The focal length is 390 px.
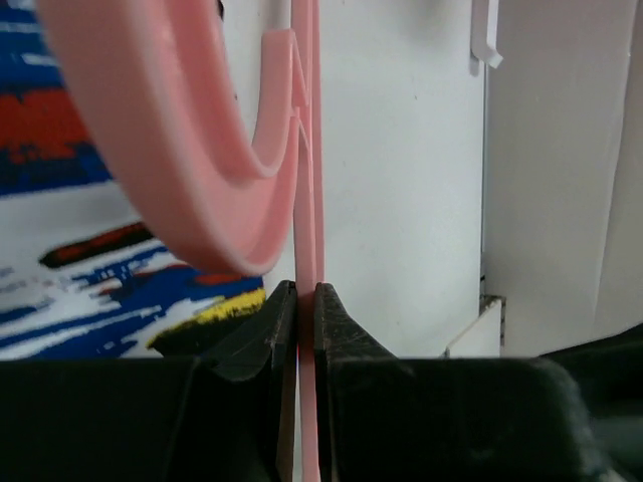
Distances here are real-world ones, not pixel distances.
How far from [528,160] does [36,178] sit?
597 millimetres

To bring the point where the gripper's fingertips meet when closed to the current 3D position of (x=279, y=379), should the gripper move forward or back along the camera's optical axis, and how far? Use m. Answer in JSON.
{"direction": "back", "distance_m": 0.074}

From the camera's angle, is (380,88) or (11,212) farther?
(380,88)

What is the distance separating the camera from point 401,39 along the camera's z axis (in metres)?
0.354

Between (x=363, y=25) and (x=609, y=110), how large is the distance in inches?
15.58

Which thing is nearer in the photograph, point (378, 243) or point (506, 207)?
point (378, 243)

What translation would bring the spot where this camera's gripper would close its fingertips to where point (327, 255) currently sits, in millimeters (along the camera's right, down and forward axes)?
(8, -9, 162)

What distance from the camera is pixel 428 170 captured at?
42.0cm

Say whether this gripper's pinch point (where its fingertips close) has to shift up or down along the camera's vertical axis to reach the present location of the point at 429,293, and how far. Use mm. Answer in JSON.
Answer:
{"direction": "down", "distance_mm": 38}

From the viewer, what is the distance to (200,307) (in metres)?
0.208

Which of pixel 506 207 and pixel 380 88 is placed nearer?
pixel 380 88

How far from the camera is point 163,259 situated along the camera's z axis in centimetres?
18.9

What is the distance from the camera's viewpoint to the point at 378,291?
14.64 inches

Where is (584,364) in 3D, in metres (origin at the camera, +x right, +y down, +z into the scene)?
(0.113, 0.051, 0.169)

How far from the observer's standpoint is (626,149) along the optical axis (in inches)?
20.68

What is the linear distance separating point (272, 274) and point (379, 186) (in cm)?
14.1

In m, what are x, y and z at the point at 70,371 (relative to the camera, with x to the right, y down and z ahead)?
(-0.022, 0.011, 0.033)

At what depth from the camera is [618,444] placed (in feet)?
0.503

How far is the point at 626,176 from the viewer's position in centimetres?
53.3

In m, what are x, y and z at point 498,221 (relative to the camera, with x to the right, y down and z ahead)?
(0.273, -0.040, 0.613)

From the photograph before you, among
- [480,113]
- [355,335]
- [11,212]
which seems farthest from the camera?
[480,113]

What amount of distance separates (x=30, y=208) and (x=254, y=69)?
15.2 centimetres

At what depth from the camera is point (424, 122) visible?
1.315ft

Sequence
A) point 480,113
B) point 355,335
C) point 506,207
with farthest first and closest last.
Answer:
point 506,207 → point 480,113 → point 355,335

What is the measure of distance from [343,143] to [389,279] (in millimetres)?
144

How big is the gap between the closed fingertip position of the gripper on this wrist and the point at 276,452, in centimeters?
7.9

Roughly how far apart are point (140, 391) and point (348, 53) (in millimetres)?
317
